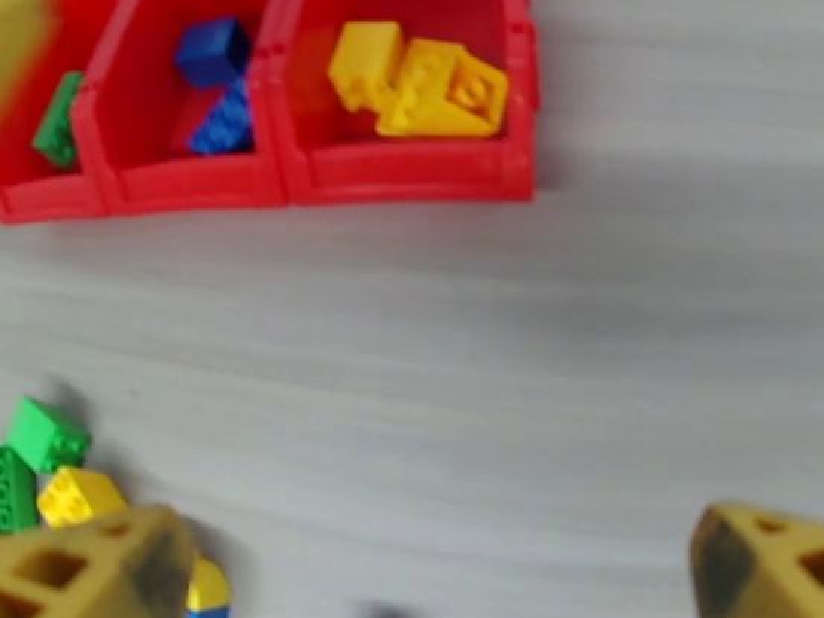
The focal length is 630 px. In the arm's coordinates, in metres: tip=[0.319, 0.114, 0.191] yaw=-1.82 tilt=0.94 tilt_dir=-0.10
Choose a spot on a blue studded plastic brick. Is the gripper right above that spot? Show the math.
Blue studded plastic brick: pixel (215, 48)
Where the gripper would land: (537, 527)
Offset right in the image ≈ -0.174 m
Offset up in the image ≈ 0.266 m
Image right, in the arm's axes = (cos(yaw), sin(yaw)) = (cos(-1.82), sin(-1.82)) = (-0.247, -0.969)
Image up, in the arm's axes = (-sin(yaw), cos(yaw)) = (0.969, -0.247)
Move = offset right × image right + offset up × image up = -0.174 × (-0.247, -0.969) + 0.266 × (0.969, -0.247) = (0.301, 0.103) m
Goal = tip + move = (0.319, 0.114) + (0.301, 0.103) = (0.620, 0.217) m
Length of the move = √(0.301² + 0.103²) = 0.318 m
Lined up (within 0.02 m)? 0.318 ≥ 0.02, so no
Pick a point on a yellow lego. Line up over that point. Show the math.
Yellow lego: pixel (78, 495)
Where the gripper would land: (537, 527)
Offset right in the image ≈ -0.223 m
Offset up in the image ≈ 0.000 m
Image right, in the arm's axes = (cos(yaw), sin(yaw)) = (cos(-1.82), sin(-1.82)) = (-0.247, -0.969)
Image up, in the arm's axes = (-sin(yaw), cos(yaw)) = (0.969, -0.247)
Move = offset right × image right + offset up × image up = -0.223 × (-0.247, -0.969) + 0.000 × (0.969, -0.247) = (0.055, 0.216) m
Goal = tip + move = (0.319, 0.114) + (0.055, 0.216) = (0.374, 0.330) m
Length of the move = √(0.055² + 0.216²) = 0.223 m
Lined up before moving (within 0.02 m)? 0.223 ≥ 0.02, so no
